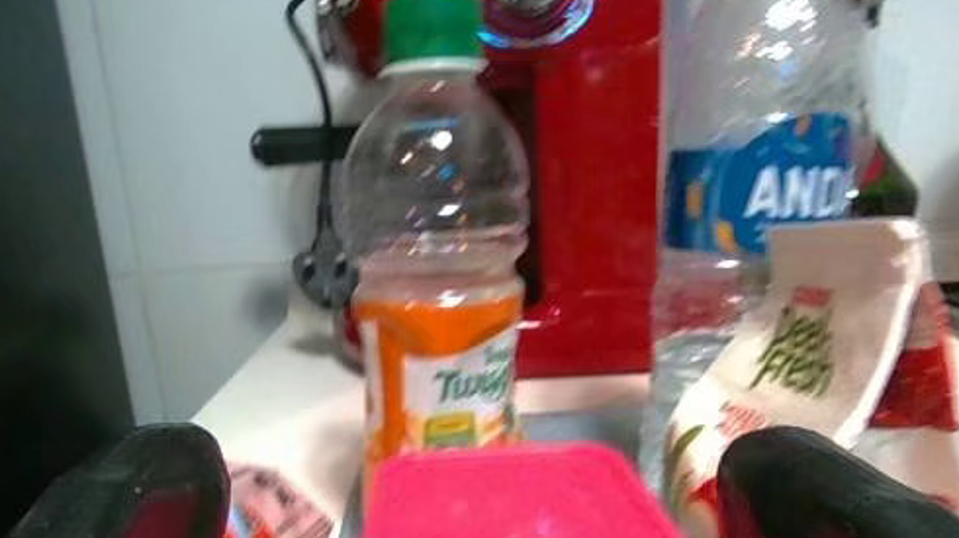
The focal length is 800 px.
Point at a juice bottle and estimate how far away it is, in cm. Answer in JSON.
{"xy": [433, 210], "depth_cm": 23.6}
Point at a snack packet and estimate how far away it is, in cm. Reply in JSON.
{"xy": [842, 357], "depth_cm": 20.3}
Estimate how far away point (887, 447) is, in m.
0.205
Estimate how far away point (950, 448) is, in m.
0.196
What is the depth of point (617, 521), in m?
0.173
